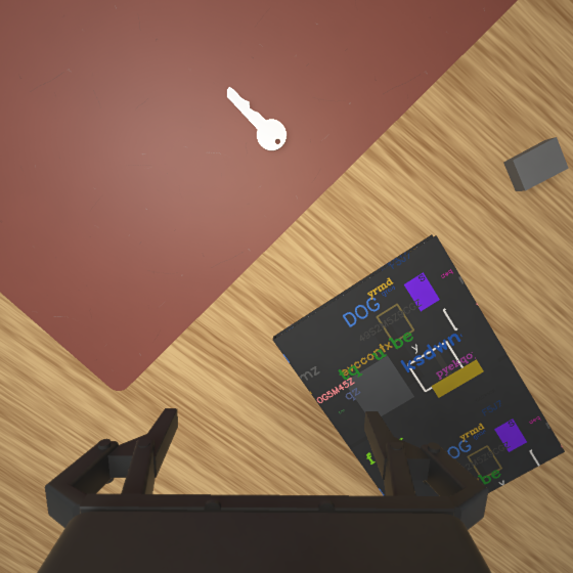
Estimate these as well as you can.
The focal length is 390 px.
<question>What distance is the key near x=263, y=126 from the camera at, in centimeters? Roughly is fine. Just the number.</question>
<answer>27</answer>
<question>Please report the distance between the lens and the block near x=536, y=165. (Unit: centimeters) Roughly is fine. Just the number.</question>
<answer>26</answer>
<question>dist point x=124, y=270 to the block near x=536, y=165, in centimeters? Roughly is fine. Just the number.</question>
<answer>30</answer>
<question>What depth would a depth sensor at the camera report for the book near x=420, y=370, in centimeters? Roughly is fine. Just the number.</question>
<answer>29</answer>
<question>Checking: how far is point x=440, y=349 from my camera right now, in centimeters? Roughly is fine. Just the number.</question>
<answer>29</answer>
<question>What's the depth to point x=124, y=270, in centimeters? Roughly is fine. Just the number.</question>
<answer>29</answer>
